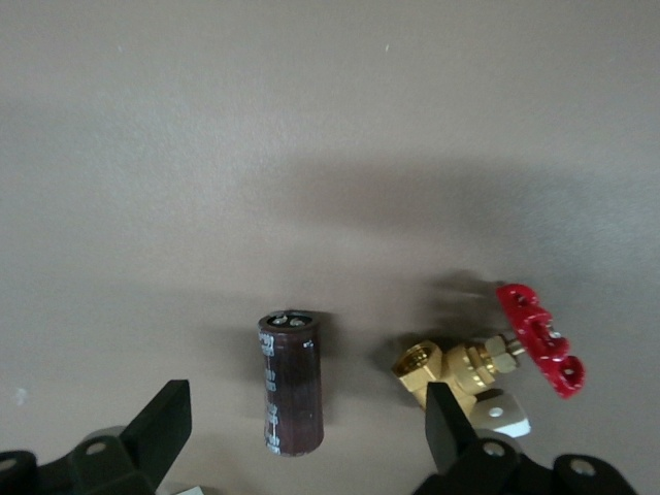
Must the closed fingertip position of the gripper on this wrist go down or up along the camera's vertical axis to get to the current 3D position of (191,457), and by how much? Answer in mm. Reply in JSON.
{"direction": "down", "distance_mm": 51}

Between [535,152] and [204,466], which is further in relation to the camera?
[204,466]

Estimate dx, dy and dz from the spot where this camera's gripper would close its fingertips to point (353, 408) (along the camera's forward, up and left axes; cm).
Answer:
(4.6, -2.0, -2.1)

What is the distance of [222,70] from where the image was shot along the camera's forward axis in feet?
0.605

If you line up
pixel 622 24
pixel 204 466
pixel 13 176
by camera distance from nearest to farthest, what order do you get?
pixel 622 24
pixel 13 176
pixel 204 466

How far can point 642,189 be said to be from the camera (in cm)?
18.5

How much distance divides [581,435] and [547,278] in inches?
3.44

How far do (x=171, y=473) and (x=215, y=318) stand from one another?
9.6cm

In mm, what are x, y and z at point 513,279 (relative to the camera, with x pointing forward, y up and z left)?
(194, -14, -88)

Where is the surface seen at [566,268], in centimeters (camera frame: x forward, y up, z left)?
(19.2, -0.8, -11.3)

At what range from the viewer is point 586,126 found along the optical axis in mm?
181

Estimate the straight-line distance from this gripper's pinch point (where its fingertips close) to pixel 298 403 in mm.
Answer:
20

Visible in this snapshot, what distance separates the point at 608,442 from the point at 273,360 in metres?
0.180

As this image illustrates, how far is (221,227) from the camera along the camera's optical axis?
7.75 inches

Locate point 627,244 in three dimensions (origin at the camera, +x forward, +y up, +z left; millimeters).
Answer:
(189, 3, -141)

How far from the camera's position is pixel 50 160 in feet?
0.639

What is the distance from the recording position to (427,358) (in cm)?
18.4

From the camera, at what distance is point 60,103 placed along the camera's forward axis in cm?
19.0

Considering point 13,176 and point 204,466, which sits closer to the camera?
point 13,176

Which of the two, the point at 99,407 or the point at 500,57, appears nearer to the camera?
the point at 500,57

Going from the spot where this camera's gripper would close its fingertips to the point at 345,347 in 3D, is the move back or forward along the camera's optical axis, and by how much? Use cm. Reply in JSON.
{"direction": "forward", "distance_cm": 4.0}

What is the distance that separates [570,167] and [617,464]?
15.7 centimetres

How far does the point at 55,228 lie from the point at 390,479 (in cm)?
21.9

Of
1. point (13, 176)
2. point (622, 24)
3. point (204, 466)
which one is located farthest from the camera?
point (204, 466)

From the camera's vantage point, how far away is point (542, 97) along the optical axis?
0.180 m

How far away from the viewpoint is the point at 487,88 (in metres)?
0.181

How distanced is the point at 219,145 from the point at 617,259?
0.199 metres
